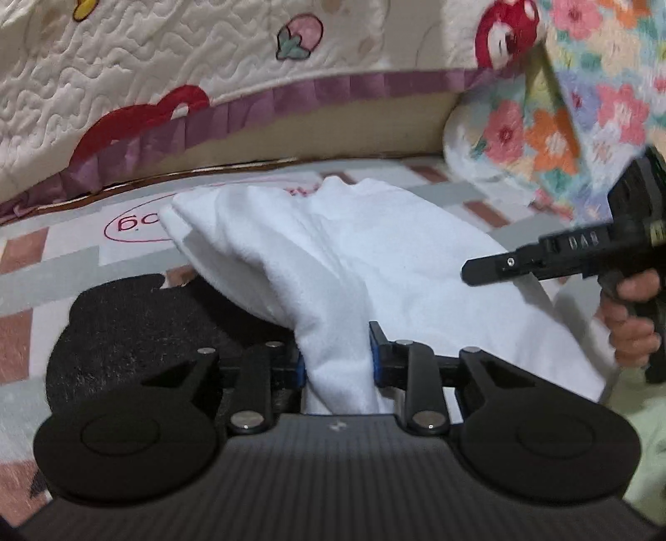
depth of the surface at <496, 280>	188 mm
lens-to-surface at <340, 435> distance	58 mm
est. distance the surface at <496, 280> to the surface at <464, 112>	515 mm
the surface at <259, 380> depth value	77 mm
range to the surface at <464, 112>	560 mm
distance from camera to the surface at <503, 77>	505 mm
